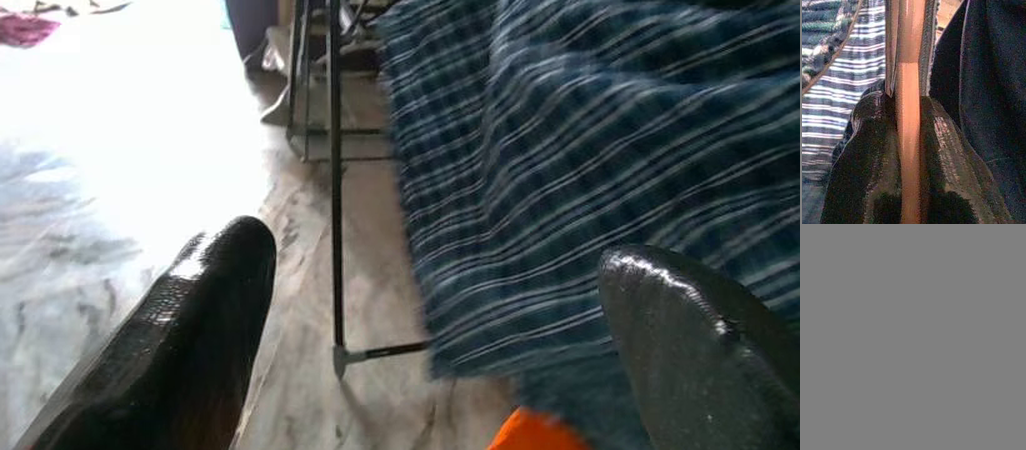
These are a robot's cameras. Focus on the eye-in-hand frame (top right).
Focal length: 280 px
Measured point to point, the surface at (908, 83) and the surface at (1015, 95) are 0.193 metres apart.
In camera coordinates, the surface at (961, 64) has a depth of 0.278 metres.
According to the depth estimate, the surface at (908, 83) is 0.073 metres from the camera.
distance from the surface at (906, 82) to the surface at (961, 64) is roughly 0.215 metres
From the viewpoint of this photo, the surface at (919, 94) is 0.073 metres away.
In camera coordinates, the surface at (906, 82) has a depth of 0.072 metres.
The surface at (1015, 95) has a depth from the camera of 0.245 metres.
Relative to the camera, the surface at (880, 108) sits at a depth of 0.070 metres.
